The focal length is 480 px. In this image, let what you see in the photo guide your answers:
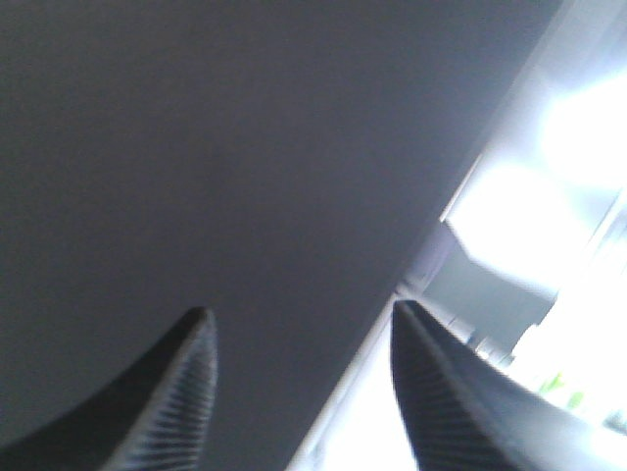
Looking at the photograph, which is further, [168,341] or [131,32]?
[131,32]

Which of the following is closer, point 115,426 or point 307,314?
point 115,426

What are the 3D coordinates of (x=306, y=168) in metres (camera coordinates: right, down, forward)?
(0.005, -0.031, 0.316)

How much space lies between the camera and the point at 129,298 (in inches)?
11.72

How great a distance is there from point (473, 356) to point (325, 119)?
0.241m

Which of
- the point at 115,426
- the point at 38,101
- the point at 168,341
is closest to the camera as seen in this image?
the point at 115,426

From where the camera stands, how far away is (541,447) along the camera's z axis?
6.1cm

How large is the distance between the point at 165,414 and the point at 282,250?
0.794ft

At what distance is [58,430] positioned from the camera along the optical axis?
69mm

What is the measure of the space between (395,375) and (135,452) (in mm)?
66

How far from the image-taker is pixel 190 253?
11.98 inches

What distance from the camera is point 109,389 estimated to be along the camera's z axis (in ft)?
0.258

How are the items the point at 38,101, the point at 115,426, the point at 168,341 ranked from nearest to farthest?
1. the point at 115,426
2. the point at 168,341
3. the point at 38,101

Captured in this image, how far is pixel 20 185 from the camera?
10.64 inches

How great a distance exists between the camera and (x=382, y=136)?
0.326 m

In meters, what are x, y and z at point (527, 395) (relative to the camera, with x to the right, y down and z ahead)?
(0.036, 0.028, 0.077)

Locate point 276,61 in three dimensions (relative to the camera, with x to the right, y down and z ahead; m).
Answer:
(-0.013, -0.095, 0.297)

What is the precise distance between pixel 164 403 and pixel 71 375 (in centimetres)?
26.2

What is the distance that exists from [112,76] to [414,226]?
8.57 inches

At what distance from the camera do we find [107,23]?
26.6 cm

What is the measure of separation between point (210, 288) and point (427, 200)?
0.534 feet

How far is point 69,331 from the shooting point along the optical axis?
29.2 centimetres
